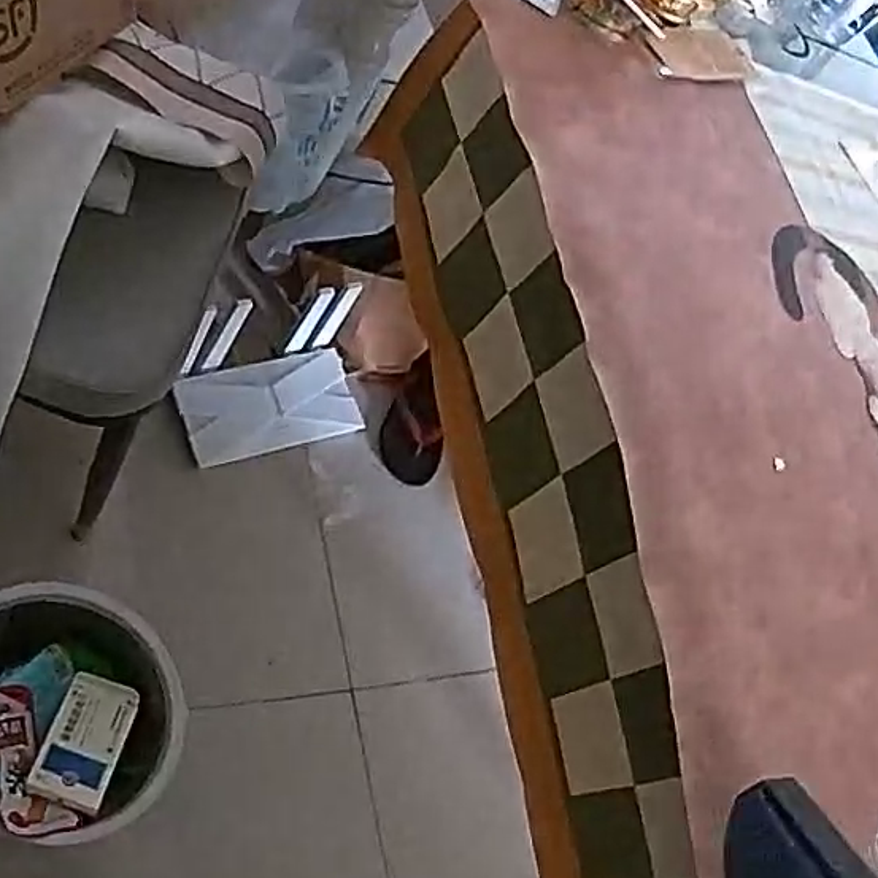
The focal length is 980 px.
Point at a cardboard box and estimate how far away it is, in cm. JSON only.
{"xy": [69, 0], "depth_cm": 70.6}
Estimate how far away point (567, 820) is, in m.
0.691
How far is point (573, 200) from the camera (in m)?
0.688
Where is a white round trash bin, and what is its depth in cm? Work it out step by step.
Position in the image: (7, 624)
Edge pixels: (6, 589), (95, 840)
Size in the image = sqrt((95 - 6)^2 + (840 - 589)^2) = 266 px
True size ≈ 24.9 cm
Distance = focal length * true size / size in the image = 980 * 24.9 / 266 = 91.7 cm
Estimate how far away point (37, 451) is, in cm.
122.5
